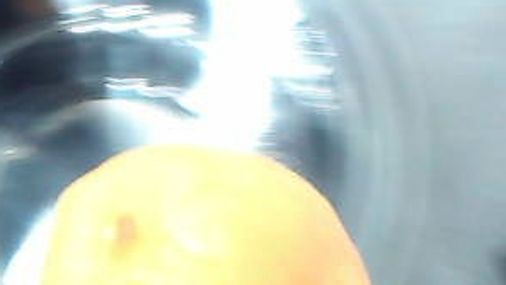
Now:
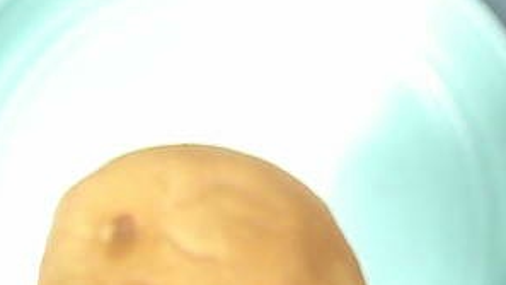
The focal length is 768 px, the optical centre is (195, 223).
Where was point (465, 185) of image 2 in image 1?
out of view
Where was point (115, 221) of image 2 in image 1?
moved
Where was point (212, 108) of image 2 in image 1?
out of view
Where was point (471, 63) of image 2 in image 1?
out of view
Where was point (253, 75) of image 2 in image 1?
out of view
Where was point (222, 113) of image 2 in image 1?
out of view
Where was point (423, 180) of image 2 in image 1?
out of view
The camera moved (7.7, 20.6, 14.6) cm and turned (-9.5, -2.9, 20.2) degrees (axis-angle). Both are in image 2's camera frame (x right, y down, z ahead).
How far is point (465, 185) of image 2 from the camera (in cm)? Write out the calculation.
Match in image 1: out of view, so can't triangulate
Depth by eye ~ 24.3 cm
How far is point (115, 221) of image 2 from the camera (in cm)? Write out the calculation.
Match in image 1: it moved, so can't triangulate
Depth by eye ~ 9.5 cm
